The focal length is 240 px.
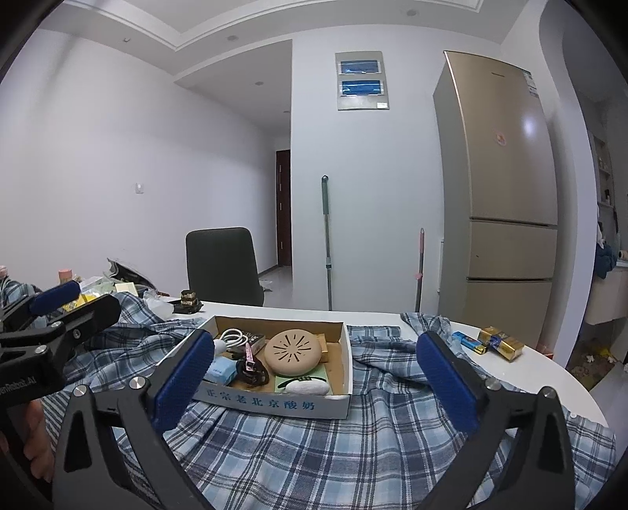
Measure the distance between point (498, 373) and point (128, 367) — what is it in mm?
575

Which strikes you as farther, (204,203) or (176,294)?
(204,203)

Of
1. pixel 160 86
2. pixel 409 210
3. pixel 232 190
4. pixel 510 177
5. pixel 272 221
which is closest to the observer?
pixel 510 177

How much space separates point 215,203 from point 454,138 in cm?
253.4

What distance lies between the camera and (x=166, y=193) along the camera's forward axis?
1.883 m

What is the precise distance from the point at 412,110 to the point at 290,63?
1342 millimetres

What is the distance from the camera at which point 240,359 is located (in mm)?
294

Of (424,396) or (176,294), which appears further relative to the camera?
(176,294)

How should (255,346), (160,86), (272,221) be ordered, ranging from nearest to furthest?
(255,346) → (160,86) → (272,221)

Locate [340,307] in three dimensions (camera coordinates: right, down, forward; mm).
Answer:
(183, 298, 1543)

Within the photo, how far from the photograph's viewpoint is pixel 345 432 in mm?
207

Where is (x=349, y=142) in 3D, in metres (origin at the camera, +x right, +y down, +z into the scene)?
(0.231, -0.740, 1.356)

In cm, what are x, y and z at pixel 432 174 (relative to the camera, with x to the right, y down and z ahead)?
(71.7, -52.2, 125.2)

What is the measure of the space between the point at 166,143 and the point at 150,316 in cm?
211.2

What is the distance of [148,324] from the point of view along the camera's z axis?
0.374 metres

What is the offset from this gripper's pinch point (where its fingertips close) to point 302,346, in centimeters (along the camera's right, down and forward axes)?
(-1.5, 8.6, 20.2)

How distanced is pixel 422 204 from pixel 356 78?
3.117ft

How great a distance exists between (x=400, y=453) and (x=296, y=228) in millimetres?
1443

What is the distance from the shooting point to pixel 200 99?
2.051 metres

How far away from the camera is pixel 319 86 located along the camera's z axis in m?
1.322

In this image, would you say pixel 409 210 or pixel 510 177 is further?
pixel 409 210

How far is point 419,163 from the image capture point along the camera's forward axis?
1.262 metres

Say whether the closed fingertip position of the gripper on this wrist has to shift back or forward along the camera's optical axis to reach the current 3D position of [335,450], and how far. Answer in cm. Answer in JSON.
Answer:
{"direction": "forward", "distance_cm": 5.4}

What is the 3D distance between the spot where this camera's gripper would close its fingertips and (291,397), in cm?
14.0

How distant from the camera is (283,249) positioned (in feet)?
14.563

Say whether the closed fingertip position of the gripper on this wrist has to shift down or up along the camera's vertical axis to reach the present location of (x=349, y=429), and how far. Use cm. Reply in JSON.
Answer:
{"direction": "down", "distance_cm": 14.4}

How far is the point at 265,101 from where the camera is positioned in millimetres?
2579
